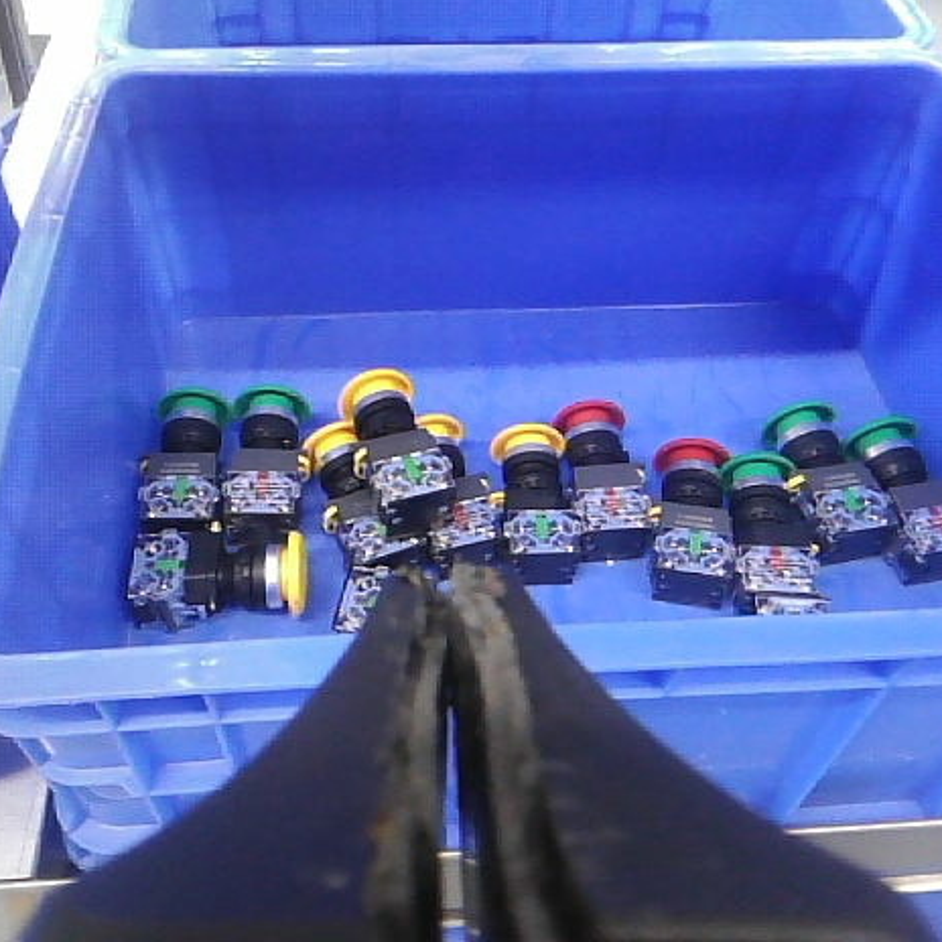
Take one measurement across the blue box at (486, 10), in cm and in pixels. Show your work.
Actual span ≈ 42.0 cm
Opposite edges: (106, 10), (918, 10)
Span in the image = 918 - 106 = 812 px
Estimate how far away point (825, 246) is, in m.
0.58
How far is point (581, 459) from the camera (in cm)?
49.4
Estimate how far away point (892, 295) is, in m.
0.55
